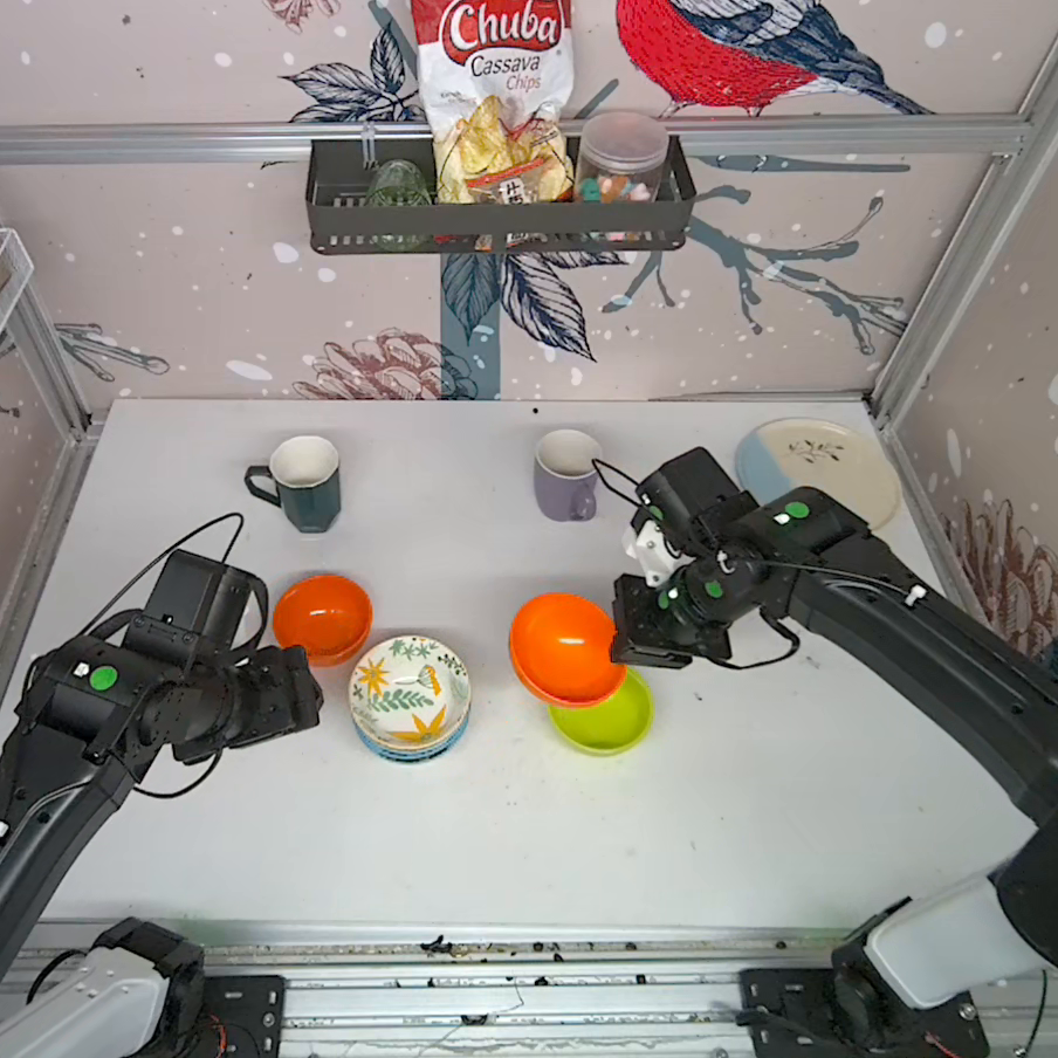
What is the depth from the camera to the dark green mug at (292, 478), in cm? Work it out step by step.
Edge pixels: (292, 434), (292, 521)
Physical size ~ 10.7 cm
Size in pixels = 521 - 434 = 87 px
Focal length ~ 850 px
Distance from the camera = focal length * physical size / size in pixels = 850 * 10.7 / 87 = 104.5 cm
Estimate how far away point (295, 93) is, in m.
0.938
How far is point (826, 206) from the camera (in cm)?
106.3
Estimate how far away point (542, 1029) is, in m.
0.753
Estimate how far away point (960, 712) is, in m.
0.485
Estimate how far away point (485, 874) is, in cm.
84.8
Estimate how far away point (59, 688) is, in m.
0.495
